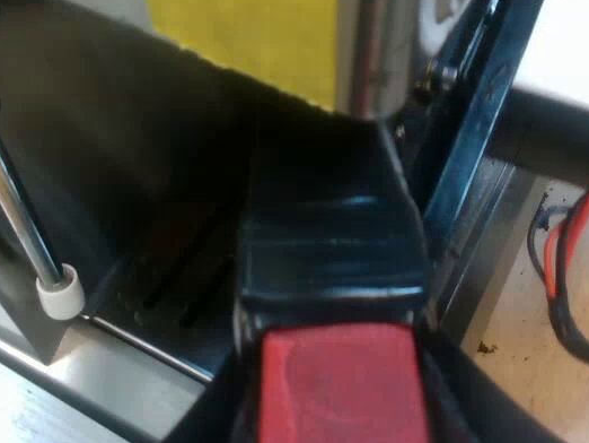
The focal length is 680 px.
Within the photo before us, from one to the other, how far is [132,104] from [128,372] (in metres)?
0.09

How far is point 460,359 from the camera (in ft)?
0.33

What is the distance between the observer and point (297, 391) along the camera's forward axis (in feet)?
0.29

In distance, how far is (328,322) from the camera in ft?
0.31

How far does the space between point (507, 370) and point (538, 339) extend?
2.2cm

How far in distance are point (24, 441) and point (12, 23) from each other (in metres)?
0.14

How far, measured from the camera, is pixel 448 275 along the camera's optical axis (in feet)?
0.85

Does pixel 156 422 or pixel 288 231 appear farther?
pixel 156 422

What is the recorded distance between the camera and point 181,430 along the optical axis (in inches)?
3.34

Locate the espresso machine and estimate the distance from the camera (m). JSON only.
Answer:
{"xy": [106, 156], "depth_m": 0.224}

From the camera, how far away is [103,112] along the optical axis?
0.21m

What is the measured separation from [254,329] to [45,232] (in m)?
0.13

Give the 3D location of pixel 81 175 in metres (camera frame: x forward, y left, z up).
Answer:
(0.215, 0.066, 0.014)

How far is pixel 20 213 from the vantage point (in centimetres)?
18.5

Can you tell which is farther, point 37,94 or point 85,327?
point 85,327

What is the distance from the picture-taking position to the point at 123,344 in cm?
24.5

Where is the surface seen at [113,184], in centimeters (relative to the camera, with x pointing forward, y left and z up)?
(23.5, 6.2, 1.3)

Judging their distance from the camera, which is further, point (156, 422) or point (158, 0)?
point (156, 422)

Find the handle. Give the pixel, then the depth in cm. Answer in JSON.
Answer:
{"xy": [330, 259], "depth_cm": 9.5}
